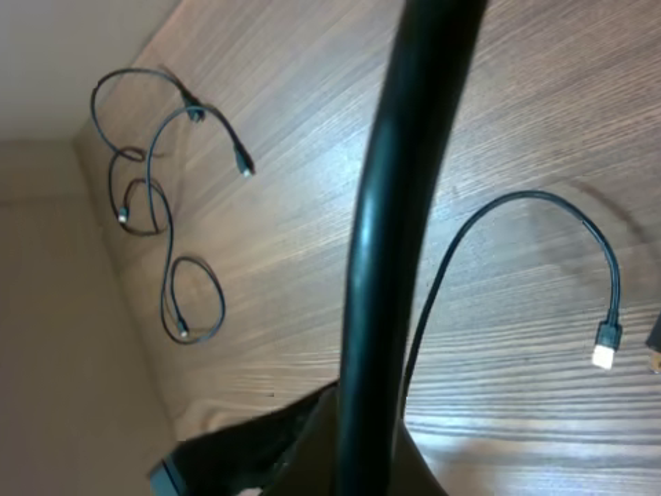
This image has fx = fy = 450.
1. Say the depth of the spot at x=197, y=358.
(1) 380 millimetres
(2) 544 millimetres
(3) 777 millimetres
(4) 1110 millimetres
(3) 777 millimetres
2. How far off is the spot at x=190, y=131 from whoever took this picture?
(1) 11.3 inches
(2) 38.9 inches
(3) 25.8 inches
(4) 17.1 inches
(3) 25.8 inches
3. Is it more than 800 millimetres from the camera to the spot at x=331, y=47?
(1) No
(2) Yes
(1) No
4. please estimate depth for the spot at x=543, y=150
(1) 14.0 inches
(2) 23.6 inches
(1) 14.0 inches
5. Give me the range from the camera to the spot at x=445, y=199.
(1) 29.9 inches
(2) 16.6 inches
(2) 16.6 inches
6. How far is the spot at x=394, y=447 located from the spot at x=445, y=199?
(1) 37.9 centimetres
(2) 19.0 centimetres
(1) 37.9 centimetres
